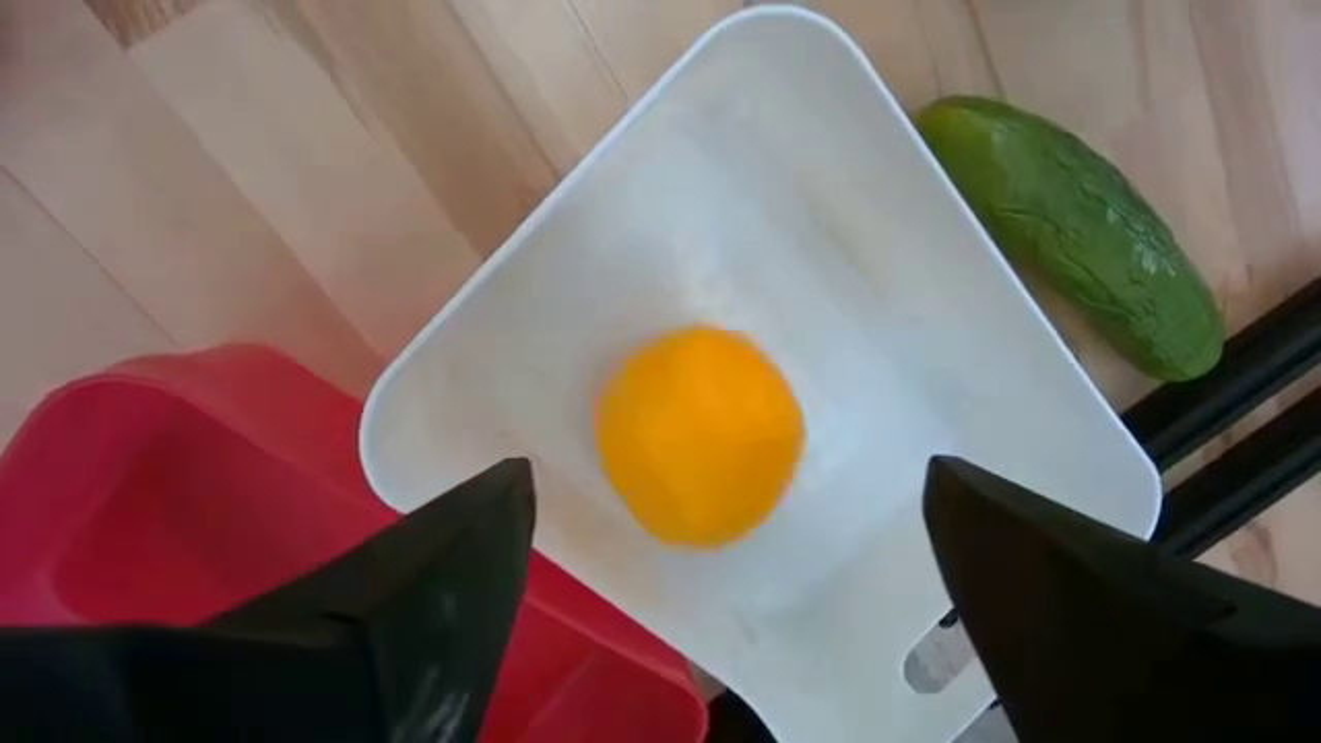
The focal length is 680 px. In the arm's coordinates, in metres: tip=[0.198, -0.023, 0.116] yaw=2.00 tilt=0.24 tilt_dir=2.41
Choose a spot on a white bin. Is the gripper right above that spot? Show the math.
White bin: at (758, 215)
Spot straight below the gripper: (621, 337)
Gap right in the image ≈ 0.047 m
Gap up in the image ≈ 0.040 m
Image right, in the arm's axes = (cos(yaw), sin(yaw)) = (cos(2.00), sin(2.00)) = (-0.416, 0.909)
Image up, in the arm's axes = (-sin(yaw), cos(yaw)) = (-0.909, -0.416)
Move = gap right · image right + gap up · image up = 0.047 · (-0.416, 0.909) + 0.040 · (-0.909, -0.416) = (-0.056, 0.026) m
Target = tip + move = (0.198, -0.023) + (-0.056, 0.026) = (0.142, 0.003) m
Distance to move = √((-0.056)² + 0.026²) = 0.062 m
Lined up (within 0.02 m)? 0.062 ≥ 0.02, so no
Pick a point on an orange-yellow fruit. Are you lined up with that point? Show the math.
Orange-yellow fruit: at (698, 415)
Spot straight below the gripper: (621, 337)
Gap right in the image ≈ 0.018 m
Gap up in the image ≈ -0.018 m
Image right, in the arm's axes = (cos(yaw), sin(yaw)) = (cos(2.00), sin(2.00)) = (-0.416, 0.909)
Image up, in the arm's axes = (-sin(yaw), cos(yaw)) = (-0.909, -0.416)
Move = gap right · image right + gap up · image up = 0.018 · (-0.416, 0.909) + (-0.018) · (-0.909, -0.416) = (0.009, 0.024) m
Target = tip + move = (0.198, -0.023) + (0.009, 0.024) = (0.207, 0.001) m
Distance to move = √(0.009² + 0.024²) = 0.026 m
Lined up (within 0.02 m)? 0.026 ≥ 0.02, so no
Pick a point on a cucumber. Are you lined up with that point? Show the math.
Cucumber: at (1066, 215)
Spot straight below the gripper: (621, 337)
Gap right in the image ≈ 0.140 m
Gap up in the image ≈ 0.040 m
Image right, in the arm's axes = (cos(yaw), sin(yaw)) = (cos(2.00), sin(2.00)) = (-0.416, 0.909)
Image up, in the arm's axes = (-sin(yaw), cos(yaw)) = (-0.909, -0.416)
Move = gap right · image right + gap up · image up = 0.140 · (-0.416, 0.909) + 0.040 · (-0.909, -0.416) = (-0.095, 0.111) m
Target = tip + move = (0.198, -0.023) + (-0.095, 0.111) = (0.103, 0.088) m
Distance to move = √((-0.095)² + 0.111²) = 0.146 m
Lined up (within 0.02 m)? 0.146 ≥ 0.02, so no
